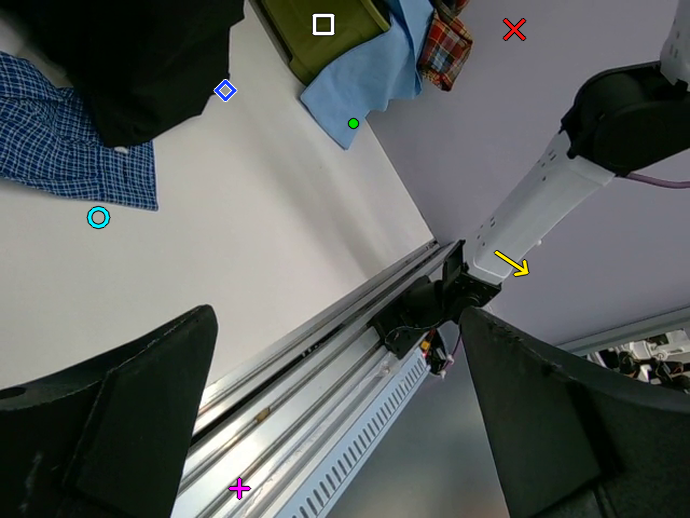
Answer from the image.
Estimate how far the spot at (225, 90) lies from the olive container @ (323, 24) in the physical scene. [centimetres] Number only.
21.3
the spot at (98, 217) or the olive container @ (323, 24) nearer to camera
spot at (98, 217)
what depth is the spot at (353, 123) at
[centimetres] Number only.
74.3
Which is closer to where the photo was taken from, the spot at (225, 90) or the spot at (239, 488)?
spot at (239, 488)
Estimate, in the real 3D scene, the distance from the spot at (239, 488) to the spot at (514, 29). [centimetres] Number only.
80.8
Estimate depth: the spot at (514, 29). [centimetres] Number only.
73.1
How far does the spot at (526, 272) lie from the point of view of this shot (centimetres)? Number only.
85.3
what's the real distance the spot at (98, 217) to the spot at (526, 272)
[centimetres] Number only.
76.4
